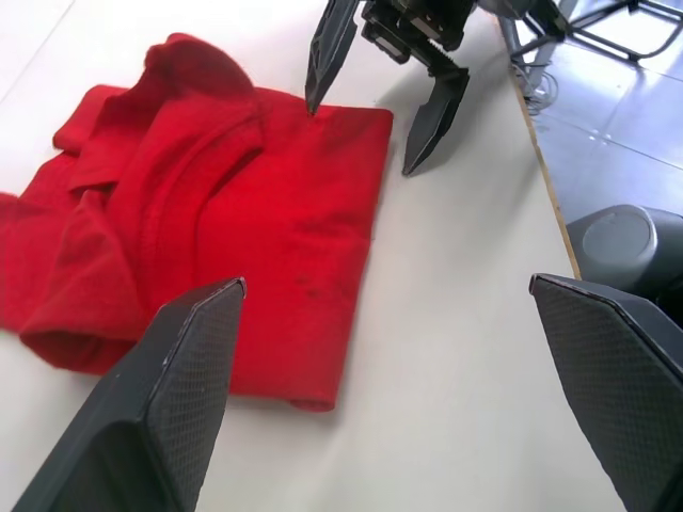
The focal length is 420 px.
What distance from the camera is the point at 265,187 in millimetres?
234

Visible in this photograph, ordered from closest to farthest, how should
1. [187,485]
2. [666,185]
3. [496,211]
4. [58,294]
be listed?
[187,485], [58,294], [496,211], [666,185]

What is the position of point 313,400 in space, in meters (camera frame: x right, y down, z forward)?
(-0.010, 0.062, 0.179)

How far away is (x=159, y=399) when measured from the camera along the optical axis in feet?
0.190

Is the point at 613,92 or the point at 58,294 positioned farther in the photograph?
the point at 613,92

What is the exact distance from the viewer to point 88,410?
2.20 inches

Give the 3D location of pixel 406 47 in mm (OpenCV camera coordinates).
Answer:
(40, -119, 236)

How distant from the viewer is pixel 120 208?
0.210 meters

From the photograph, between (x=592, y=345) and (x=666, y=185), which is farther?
(x=666, y=185)

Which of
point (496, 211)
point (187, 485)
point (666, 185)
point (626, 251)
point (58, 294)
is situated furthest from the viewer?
point (666, 185)

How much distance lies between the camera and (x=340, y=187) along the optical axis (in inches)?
9.27

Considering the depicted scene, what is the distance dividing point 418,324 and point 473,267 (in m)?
0.046

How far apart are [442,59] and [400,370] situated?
0.584ft

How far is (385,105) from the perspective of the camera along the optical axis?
28.1 centimetres

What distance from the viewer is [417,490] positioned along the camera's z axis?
16.2cm

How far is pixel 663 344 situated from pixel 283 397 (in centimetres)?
14.5

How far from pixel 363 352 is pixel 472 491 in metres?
0.070

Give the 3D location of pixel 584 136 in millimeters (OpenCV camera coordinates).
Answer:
(714, -346, 1181)

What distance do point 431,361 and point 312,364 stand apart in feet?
0.179

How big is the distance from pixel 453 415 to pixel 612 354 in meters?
0.119

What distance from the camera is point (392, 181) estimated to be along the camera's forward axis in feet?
0.809

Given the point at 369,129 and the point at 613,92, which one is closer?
the point at 369,129

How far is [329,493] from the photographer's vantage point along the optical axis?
0.162 meters
